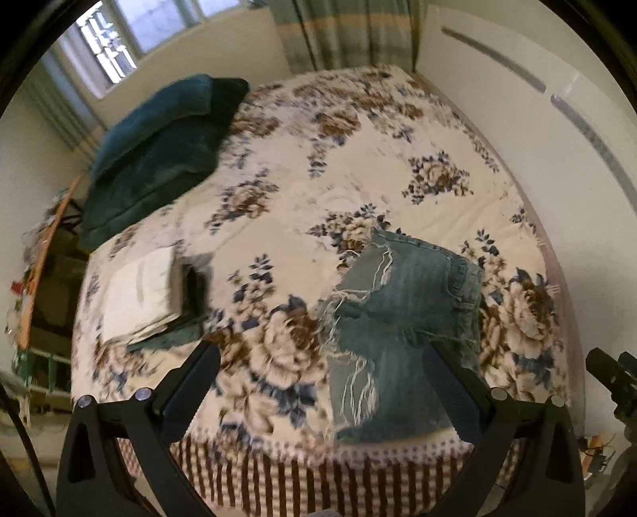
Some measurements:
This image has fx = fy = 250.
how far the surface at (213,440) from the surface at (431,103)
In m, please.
1.354 meters
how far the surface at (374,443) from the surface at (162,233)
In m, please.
0.860 meters
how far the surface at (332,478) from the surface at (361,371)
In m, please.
0.238 meters
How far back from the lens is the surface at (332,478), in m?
0.348 meters
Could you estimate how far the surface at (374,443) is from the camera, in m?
0.373 meters
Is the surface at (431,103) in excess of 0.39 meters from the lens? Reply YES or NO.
YES
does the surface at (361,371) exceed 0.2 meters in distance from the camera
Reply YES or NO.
YES
